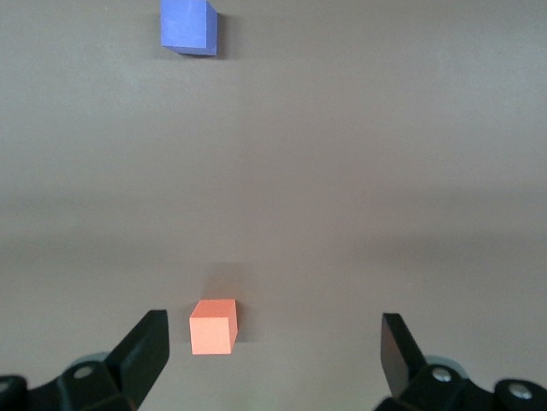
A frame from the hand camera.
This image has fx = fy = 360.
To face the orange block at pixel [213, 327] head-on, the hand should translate 4.8 inches to the left and 7.8 inches down.
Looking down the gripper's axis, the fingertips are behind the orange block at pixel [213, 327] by 14.6 inches.
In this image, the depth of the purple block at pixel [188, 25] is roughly 18.4 inches.
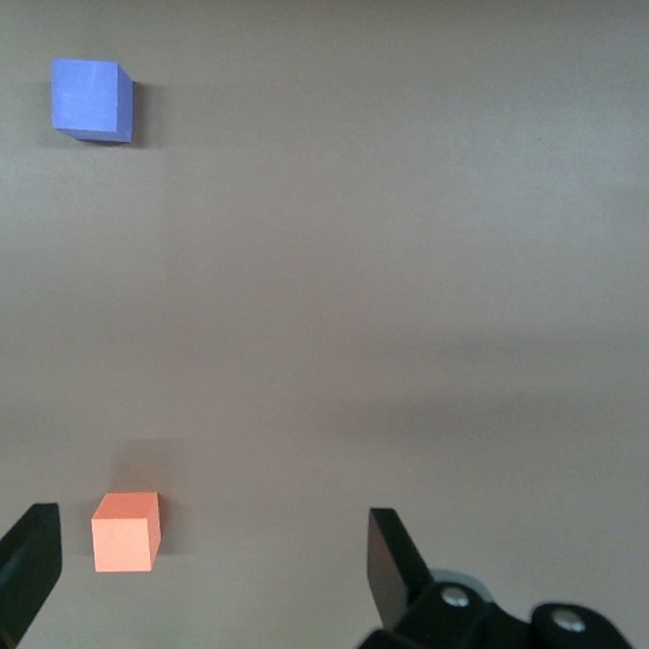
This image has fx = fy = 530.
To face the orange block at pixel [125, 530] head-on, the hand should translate 4.8 inches to the left and 7.9 inches down.
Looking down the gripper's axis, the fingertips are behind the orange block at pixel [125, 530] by 14.5 inches.
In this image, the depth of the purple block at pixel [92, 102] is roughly 18.6 inches.
